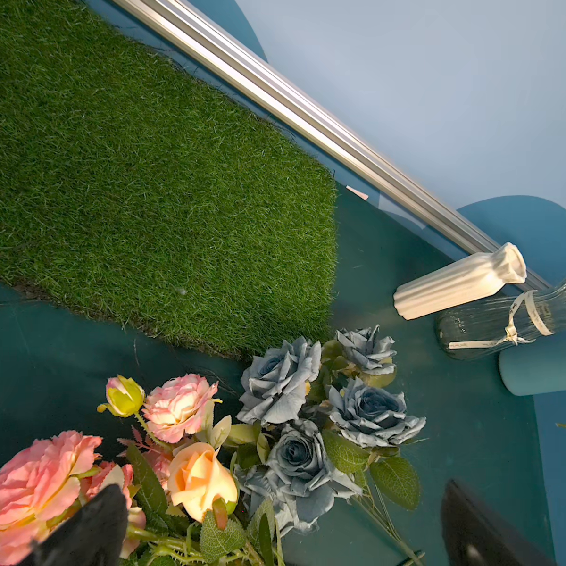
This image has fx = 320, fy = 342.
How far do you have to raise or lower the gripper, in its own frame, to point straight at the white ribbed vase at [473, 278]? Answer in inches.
3in down
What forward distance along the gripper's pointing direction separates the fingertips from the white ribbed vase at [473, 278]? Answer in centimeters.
~33cm
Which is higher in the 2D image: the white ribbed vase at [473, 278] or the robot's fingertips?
the white ribbed vase at [473, 278]
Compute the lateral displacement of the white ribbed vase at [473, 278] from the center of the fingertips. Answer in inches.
10in to the right
